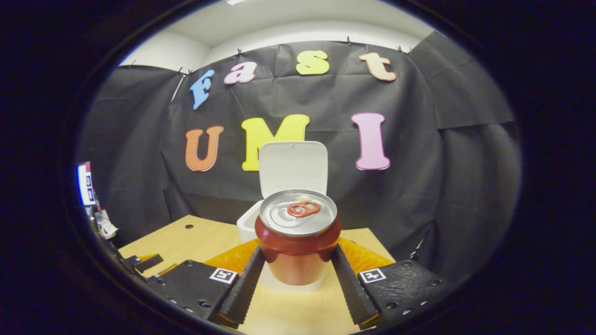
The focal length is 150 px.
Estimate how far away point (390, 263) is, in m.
0.071
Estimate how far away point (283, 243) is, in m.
0.089
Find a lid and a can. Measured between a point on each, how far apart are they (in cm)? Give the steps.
Lid: at (292, 159), depth ≈ 40.5 cm
Can: at (296, 224), depth ≈ 9.3 cm
Offset in the image plane ≈ 8.0 cm
Depth offset = 40.5 − 9.3 = 31.2 cm
Distance = √(offset in the image plane² + depth offset²) = √(8.0² + 31.2²) = 32.2 cm
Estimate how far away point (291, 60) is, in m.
0.669
